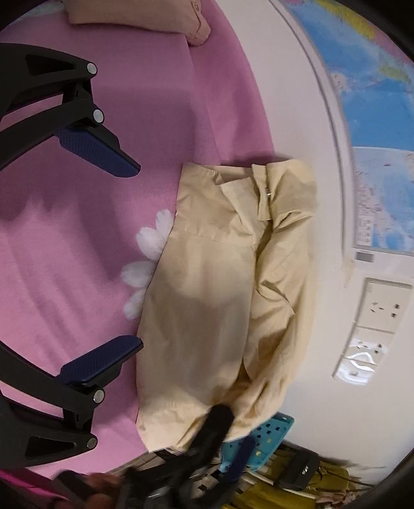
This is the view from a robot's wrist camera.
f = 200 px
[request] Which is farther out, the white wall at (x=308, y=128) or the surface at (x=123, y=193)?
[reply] white wall at (x=308, y=128)
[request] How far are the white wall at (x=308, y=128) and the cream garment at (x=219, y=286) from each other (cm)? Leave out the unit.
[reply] 23.1
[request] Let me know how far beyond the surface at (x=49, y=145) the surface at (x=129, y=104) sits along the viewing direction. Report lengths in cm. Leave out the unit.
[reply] 3.8
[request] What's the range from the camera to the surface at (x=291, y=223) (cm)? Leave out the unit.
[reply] 17.8
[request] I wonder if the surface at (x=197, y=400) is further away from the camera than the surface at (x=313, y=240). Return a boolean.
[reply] false
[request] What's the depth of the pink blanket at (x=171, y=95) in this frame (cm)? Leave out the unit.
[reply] 16.7
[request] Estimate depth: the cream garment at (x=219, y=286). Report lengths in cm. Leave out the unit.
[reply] 17.8
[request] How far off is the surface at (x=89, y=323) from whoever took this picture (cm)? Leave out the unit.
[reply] 14.1
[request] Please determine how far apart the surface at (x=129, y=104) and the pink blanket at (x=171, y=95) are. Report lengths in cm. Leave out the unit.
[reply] 5.8
